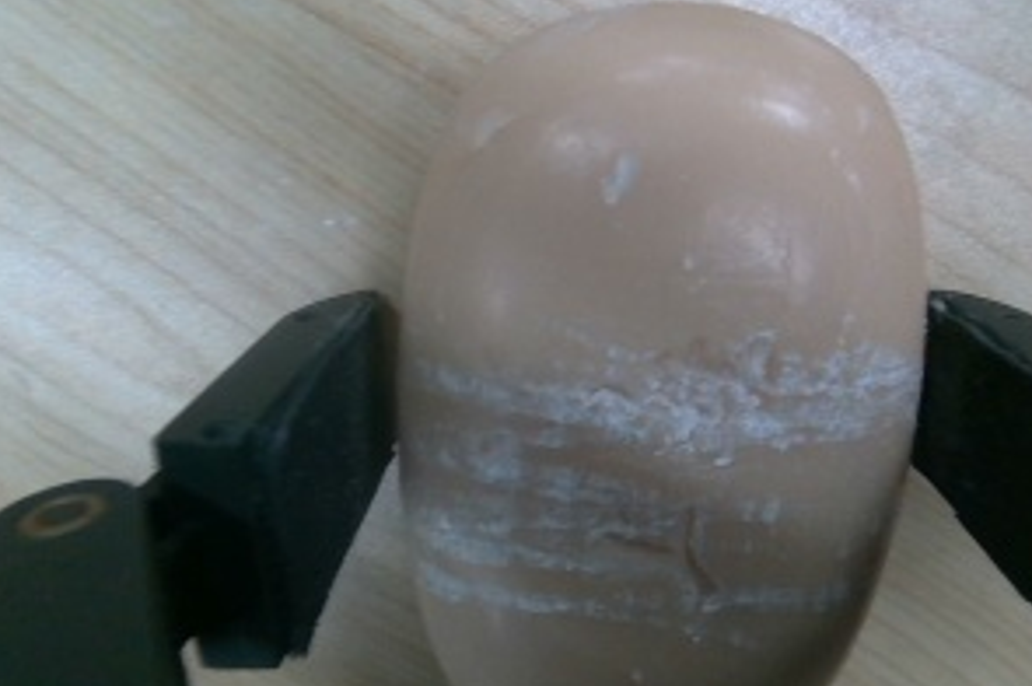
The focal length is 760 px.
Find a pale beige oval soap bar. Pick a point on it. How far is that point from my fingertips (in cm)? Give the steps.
Where the fingertips would meet: pixel (667, 358), depth ~ 11.2 cm
Pale beige oval soap bar: pixel (662, 295), depth ~ 7.1 cm
Forward = object depth - fingertip depth = 7.1 - 11.2 = -4.1 cm
Right of the fingertips ~ -0.4 cm
Down from the fingertips ~ -0.8 cm
Straight-line distance = sqrt(forward**2 + right**2 + down**2) = sqrt((-4.1)**2 + (-0.4)**2 + (-0.8)**2) = 4.2 cm
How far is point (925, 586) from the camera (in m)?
0.11
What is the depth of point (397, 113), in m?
0.09
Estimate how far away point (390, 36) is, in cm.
8.9
